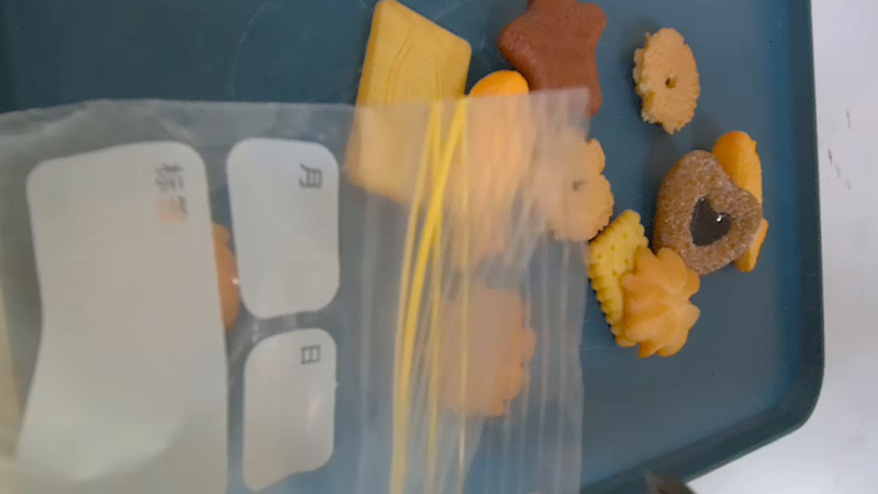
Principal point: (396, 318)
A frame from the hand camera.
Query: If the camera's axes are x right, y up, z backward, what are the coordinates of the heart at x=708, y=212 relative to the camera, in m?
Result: (0.136, 0.044, -0.213)
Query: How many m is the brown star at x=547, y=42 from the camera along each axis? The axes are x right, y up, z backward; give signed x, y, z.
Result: (0.052, 0.090, -0.168)
